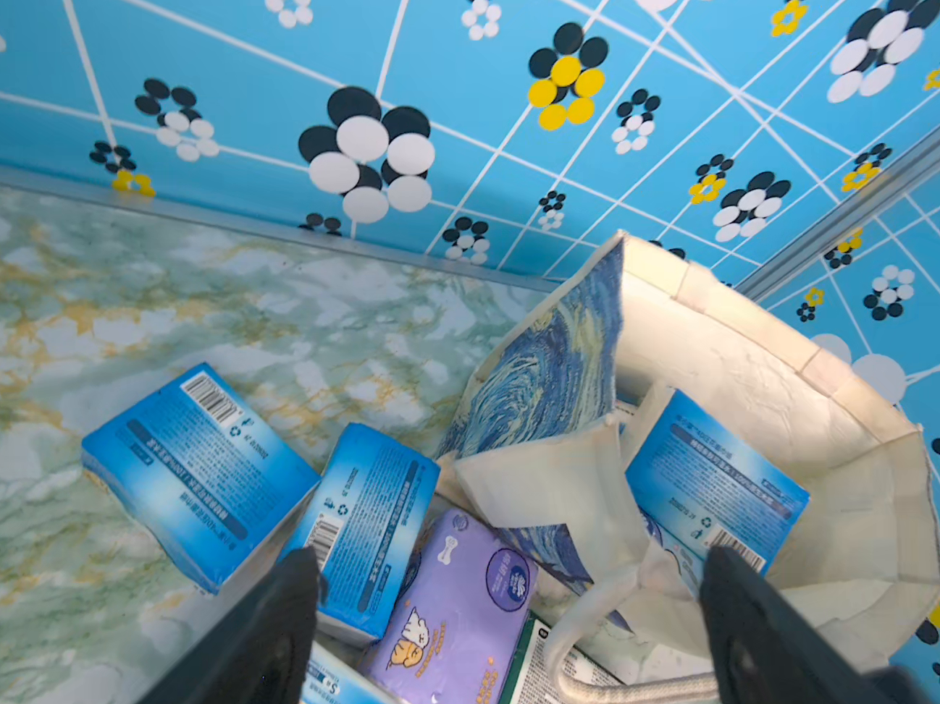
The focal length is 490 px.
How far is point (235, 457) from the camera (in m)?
0.36
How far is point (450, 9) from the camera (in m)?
0.46
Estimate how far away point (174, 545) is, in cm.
32.8
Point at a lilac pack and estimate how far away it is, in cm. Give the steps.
Pixel: (442, 654)
Opposite edges: (397, 604), (510, 658)
Size in the image = √((510 - 397)² + (658 - 604)²) = 125 px
Actual size ≈ 10.0 cm
Distance from the camera = focal length · actual size / size in the image = 490 · 10.0 / 125 = 39.2 cm
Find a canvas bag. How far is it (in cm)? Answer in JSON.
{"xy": [640, 322], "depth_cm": 42.8}
